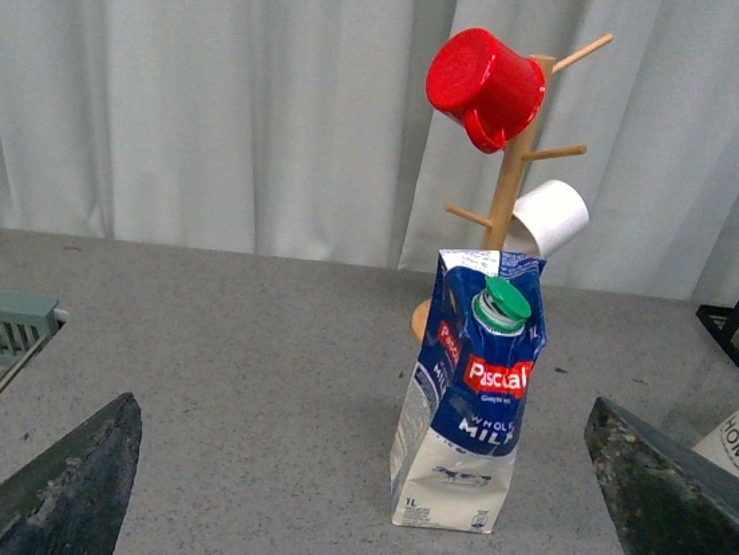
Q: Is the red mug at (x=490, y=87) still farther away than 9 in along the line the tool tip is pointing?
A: Yes
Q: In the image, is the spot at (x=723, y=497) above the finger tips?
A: No.
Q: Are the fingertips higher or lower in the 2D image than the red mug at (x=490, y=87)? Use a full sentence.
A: In the 2D image, the fingertips appear lower than the red mug at (x=490, y=87).
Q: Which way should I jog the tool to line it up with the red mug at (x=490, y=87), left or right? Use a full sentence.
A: Measured against the claw, the red mug at (x=490, y=87) lies right.
